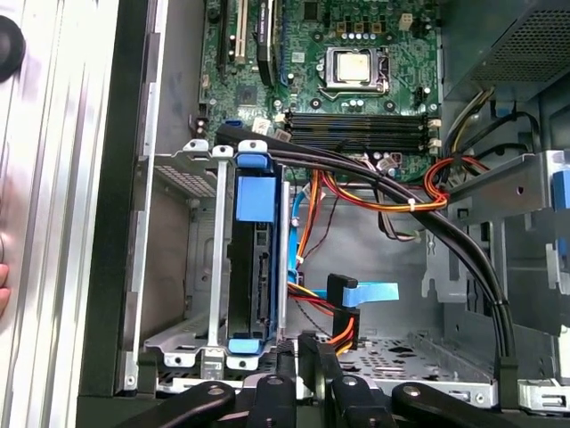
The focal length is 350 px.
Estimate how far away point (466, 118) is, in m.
0.339
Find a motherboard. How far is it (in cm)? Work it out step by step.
Pixel: (319, 73)
Edges: (200, 90), (438, 90)
Size in the image = 438 - 200 = 238 px
Actual size: about 24.6 cm
Distance = focal length * actual size / size in the image = 350 * 24.6 / 238 = 36.2 cm
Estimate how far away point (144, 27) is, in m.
0.204
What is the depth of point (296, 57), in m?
0.369
